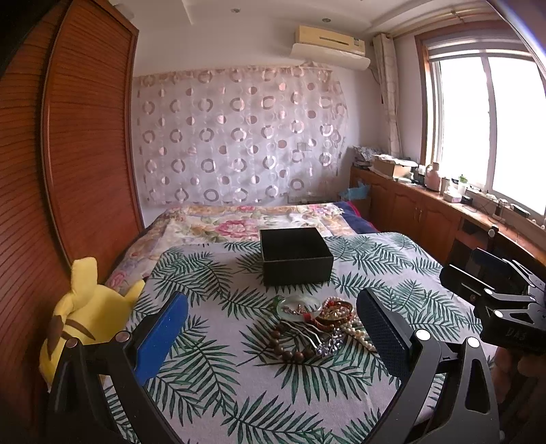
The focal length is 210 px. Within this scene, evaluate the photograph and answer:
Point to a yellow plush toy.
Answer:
(85, 318)

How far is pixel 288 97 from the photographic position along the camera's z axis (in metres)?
1.848

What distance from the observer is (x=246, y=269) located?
0.423 meters

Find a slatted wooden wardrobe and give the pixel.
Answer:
[85,143]

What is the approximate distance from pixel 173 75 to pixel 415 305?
98.63 inches

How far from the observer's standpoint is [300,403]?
0.600 feet

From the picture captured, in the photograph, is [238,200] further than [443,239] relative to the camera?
Yes

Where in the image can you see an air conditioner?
(329, 44)

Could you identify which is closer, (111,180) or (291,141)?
(111,180)

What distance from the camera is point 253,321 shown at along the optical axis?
0.999 ft

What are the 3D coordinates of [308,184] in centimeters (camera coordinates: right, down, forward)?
(39.6, -53.6, 227.3)

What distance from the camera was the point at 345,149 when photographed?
2175 mm

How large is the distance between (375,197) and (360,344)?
1.925m

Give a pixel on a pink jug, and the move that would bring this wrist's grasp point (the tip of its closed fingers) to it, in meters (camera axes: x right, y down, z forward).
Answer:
(432, 178), offset (1.339, -0.492, 1.205)

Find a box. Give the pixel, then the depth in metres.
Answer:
[392,166], 1.595 metres

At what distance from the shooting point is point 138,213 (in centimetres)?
120.2

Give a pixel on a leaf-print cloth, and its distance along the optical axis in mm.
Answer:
[212,369], 223 mm

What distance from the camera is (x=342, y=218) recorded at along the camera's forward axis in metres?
1.403

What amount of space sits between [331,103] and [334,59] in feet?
1.783

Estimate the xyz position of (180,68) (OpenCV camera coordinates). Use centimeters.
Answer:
(-95.7, -170.9, 152.4)

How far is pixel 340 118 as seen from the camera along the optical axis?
2000 mm

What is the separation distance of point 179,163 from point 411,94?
2.567m

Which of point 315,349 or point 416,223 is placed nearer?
point 315,349
